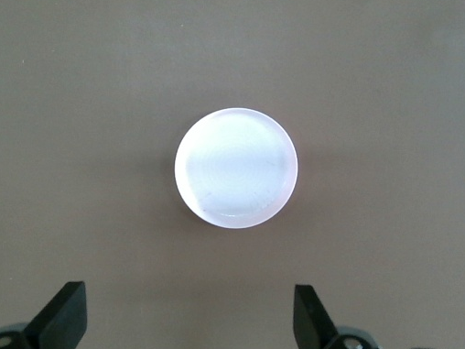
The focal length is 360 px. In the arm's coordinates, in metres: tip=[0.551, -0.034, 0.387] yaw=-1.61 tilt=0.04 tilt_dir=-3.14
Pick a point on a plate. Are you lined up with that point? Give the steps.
Plate: pixel (235, 158)
Spot straight below the gripper: (206, 164)
Error right in the picture ≈ 0.045 m
Error up in the picture ≈ 0.009 m
Picture right, in the arm's axes = (cos(yaw), sin(yaw)) = (cos(-1.61), sin(-1.61)) = (-0.039, -0.999)
Picture up, in the arm's axes = (-sin(yaw), cos(yaw)) = (0.999, -0.039)
Move = error right × picture right + error up × picture up = 0.045 × (-0.039, -0.999) + 0.009 × (0.999, -0.039) = (0.007, -0.045) m
Target = tip + move = (0.551, -0.034) + (0.007, -0.045) = (0.558, -0.079) m
Distance to move = √(0.007² + (-0.045)²) = 0.046 m
Lined up (within 0.02 m)? 0.046 ≥ 0.02, so no
